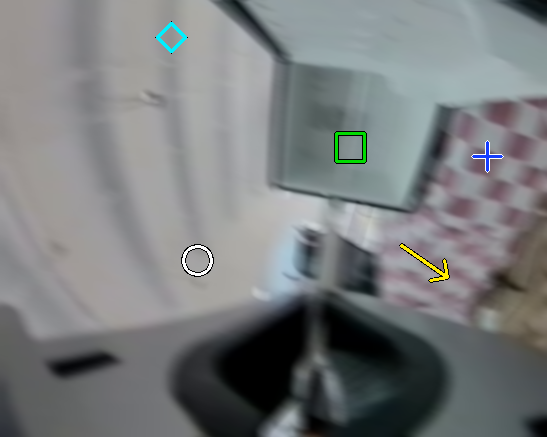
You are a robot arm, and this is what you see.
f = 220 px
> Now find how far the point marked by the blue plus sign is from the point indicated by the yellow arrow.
0.44 metres
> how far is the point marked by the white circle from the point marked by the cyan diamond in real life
3.98 metres
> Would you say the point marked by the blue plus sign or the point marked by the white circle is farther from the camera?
the point marked by the white circle
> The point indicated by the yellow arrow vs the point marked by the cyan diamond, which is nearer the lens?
the point indicated by the yellow arrow
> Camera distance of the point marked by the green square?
0.70 metres
